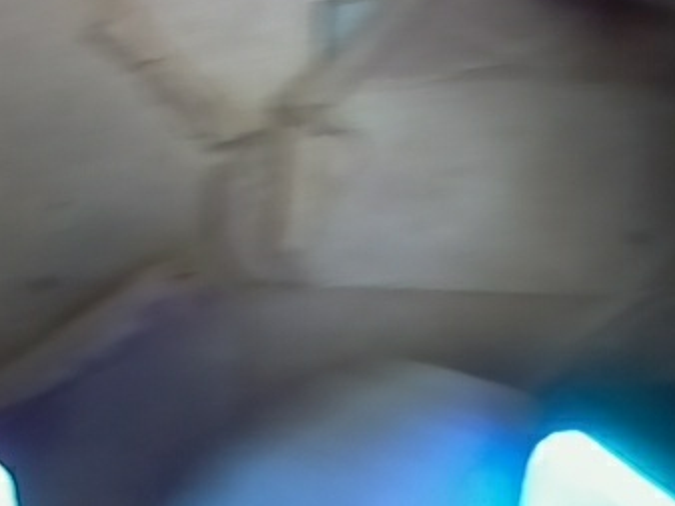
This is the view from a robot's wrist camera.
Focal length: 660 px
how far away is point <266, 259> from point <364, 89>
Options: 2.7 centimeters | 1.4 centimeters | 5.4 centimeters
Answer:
2.7 centimeters
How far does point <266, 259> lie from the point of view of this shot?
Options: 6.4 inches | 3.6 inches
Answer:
3.6 inches
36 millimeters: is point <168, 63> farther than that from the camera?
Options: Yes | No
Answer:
Yes
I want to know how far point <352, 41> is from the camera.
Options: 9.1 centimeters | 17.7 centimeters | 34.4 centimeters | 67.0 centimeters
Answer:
9.1 centimeters
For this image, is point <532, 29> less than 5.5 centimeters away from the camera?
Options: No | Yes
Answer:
No
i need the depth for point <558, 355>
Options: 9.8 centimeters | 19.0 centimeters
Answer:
9.8 centimeters
